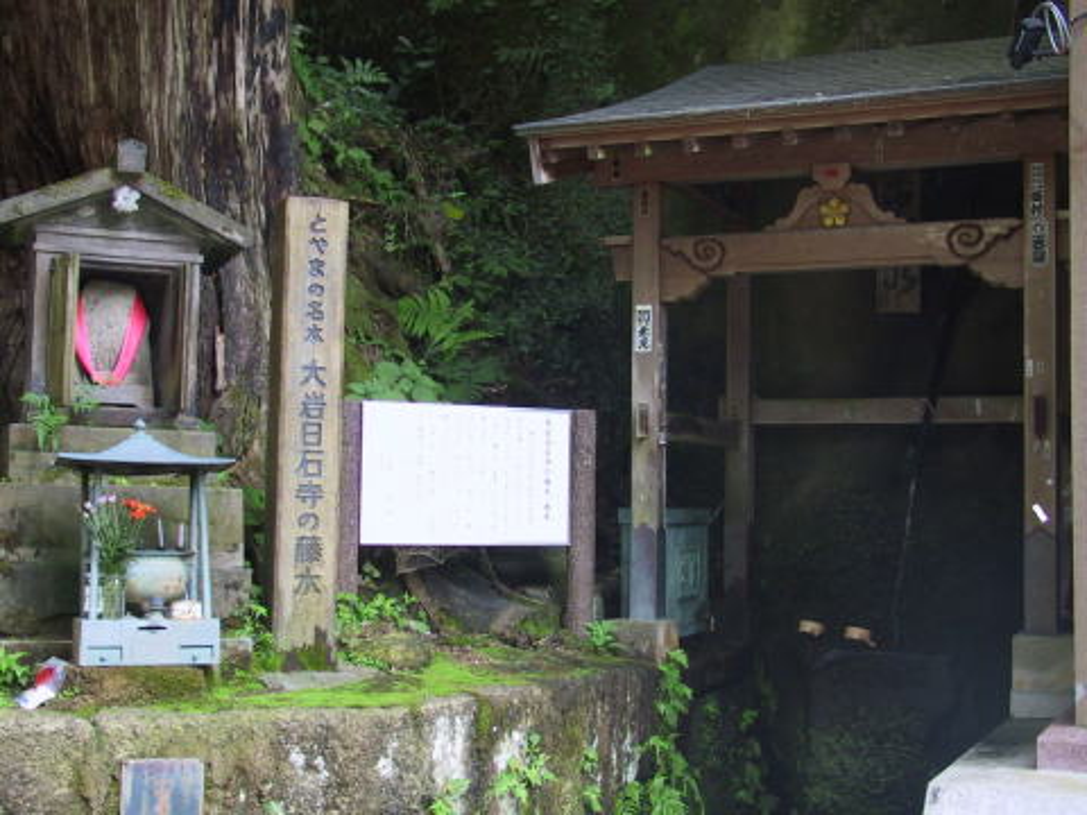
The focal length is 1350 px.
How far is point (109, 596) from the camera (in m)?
6.49
